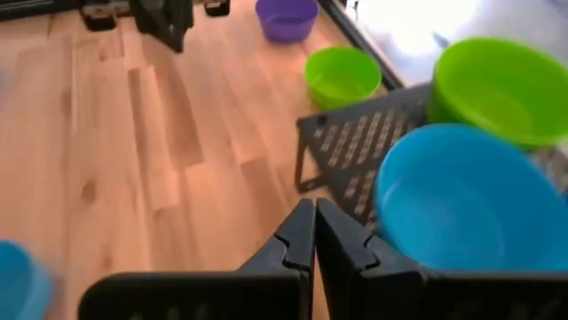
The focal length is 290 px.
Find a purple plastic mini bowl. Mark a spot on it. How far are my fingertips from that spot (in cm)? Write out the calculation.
Where the fingertips would meet: pixel (317, 209), depth ≈ 10.9 cm
Purple plastic mini bowl: pixel (287, 16), depth ≈ 58.6 cm
Ahead = object depth - fingertip depth = 58.6 - 10.9 = 47.7 cm
Right of the fingertips ≈ -1.6 cm
Down from the fingertips ≈ -31.5 cm
Straight-line distance = √(ahead² + right² + down²) = √(47.7² + (-1.6)² + (-31.5)²) = 57.2 cm
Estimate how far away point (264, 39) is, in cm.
56.0
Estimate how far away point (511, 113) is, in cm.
27.7
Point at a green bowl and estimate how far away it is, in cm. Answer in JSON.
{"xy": [500, 88], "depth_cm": 28.4}
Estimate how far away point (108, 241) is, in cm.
34.3
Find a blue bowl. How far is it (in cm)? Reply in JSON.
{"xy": [472, 214], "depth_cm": 22.0}
